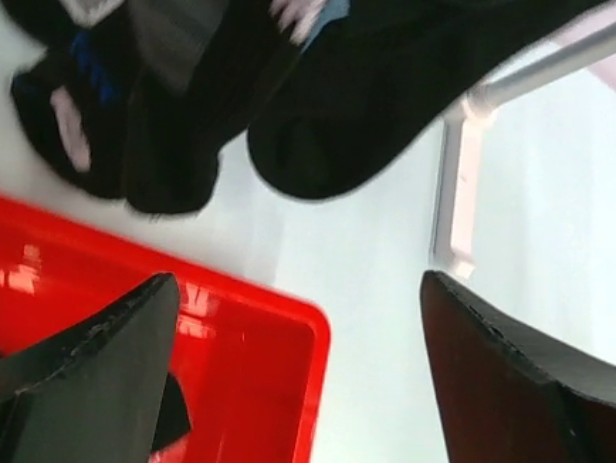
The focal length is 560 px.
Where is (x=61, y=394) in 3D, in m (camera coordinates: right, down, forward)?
(-0.035, 0.023, 0.079)

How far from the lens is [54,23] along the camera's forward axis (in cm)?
33.0

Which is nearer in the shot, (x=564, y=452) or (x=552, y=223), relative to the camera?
(x=564, y=452)

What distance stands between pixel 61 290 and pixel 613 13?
27.09 inches

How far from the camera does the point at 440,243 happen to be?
0.526 meters

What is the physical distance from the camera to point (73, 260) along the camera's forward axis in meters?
0.288

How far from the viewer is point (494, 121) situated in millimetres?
622

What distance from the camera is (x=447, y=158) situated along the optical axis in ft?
1.831

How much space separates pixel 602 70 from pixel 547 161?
8.60 inches

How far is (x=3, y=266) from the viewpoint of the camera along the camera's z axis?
0.305 meters

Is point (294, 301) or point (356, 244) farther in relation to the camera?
point (356, 244)

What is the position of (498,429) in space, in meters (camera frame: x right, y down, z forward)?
(0.032, 0.033, 0.093)

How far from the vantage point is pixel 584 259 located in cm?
68.1

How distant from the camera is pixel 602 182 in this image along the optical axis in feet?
2.438

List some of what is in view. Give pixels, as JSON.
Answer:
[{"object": "hanging socks", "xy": [335, 107]}]

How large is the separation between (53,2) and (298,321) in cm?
24.1

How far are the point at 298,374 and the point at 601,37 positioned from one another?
37.5 cm

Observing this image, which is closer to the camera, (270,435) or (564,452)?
(564,452)
